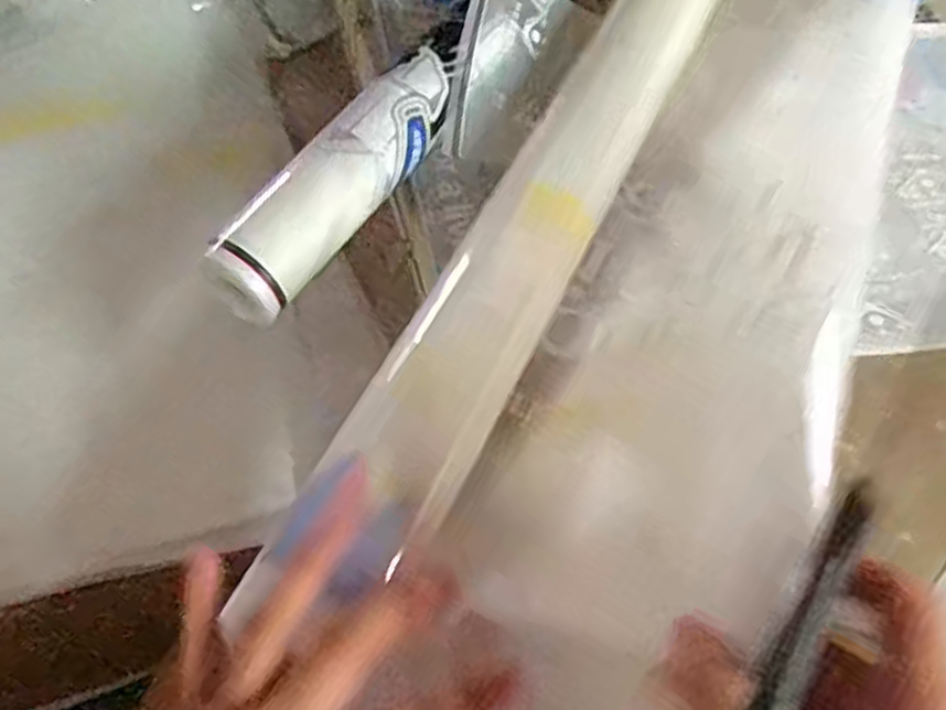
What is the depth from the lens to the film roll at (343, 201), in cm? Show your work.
Edge pixels: (454, 63), (225, 298)
Physical size parallel to the image plane ~ 17.8 cm
Apparent size = sqrt((454 - 225)**2 + (298 - 63)**2) = 328 px
Focal length ~ 820 px
Distance from the camera = focal length * physical size / apparent size = 820 * 17.8 / 328 = 44.5 cm
